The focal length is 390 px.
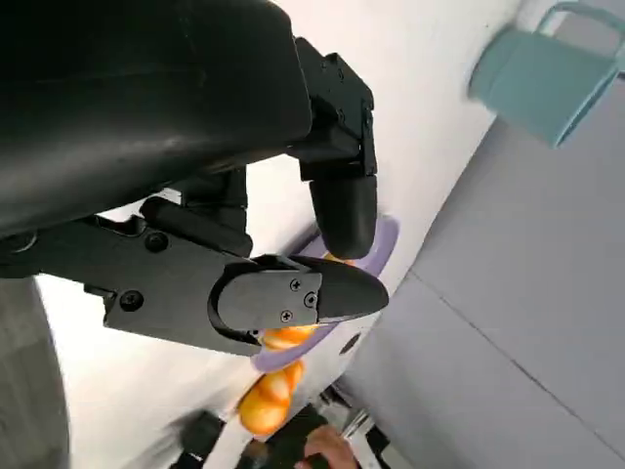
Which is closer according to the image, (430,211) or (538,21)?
(538,21)

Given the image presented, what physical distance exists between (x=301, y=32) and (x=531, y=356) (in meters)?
0.55

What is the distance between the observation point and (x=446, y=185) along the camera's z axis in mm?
514

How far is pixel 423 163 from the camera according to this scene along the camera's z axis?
0.40 m

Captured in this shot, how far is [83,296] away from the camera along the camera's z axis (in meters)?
0.18

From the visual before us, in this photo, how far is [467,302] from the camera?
597 mm

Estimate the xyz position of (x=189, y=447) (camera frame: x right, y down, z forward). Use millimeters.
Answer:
(-122, 203, 365)

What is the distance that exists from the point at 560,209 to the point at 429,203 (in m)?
0.15

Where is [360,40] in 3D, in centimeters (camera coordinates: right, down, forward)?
(2.4, -10.9, 21.3)

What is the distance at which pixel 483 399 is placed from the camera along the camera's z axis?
0.63 m

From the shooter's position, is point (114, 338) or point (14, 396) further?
point (14, 396)

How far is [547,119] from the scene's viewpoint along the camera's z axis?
299 mm

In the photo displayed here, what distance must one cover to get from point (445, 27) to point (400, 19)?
0.06 m

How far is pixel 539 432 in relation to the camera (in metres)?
0.57

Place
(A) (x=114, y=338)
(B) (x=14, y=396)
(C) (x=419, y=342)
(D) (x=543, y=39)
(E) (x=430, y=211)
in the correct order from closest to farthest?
(A) (x=114, y=338), (D) (x=543, y=39), (E) (x=430, y=211), (C) (x=419, y=342), (B) (x=14, y=396)

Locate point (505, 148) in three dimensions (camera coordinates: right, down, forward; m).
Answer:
(0.240, -0.113, 0.489)

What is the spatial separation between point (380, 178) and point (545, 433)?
1.636ft

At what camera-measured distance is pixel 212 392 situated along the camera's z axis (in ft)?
1.25

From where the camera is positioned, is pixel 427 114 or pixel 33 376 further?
pixel 33 376

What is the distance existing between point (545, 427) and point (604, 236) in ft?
1.02

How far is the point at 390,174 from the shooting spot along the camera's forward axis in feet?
1.17

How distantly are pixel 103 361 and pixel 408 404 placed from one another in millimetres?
663

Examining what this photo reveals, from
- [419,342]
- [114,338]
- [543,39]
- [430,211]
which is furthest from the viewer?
[419,342]
